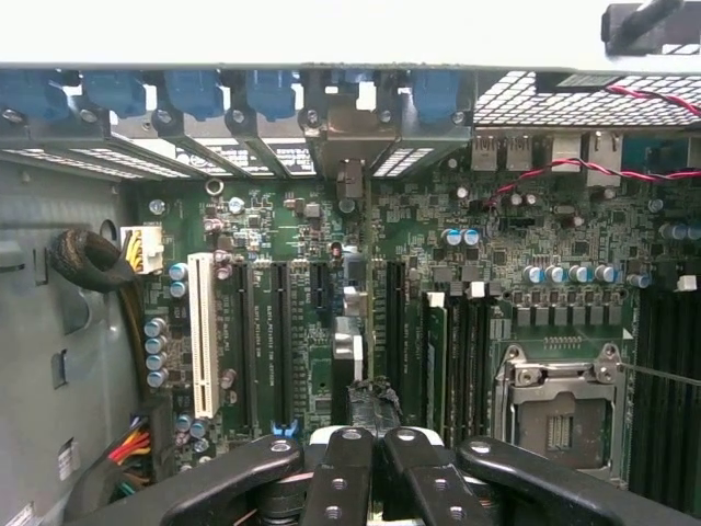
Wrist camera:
### Measure how far the spot at (24, 219) and the spot at (656, 64) are from each other. Use inches. Just the number.
7.5

### Measure how far the spot at (394, 300) and the spot at (425, 45) are from each other. Use inches. Just the number.
6.5

### Measure how far the spot at (513, 344) and the spot at (582, 209) are from each other. Use inches. Just the number.
3.3

### Can you tell how far the spot at (425, 45) is from the camera in inches? Just the number.
3.1

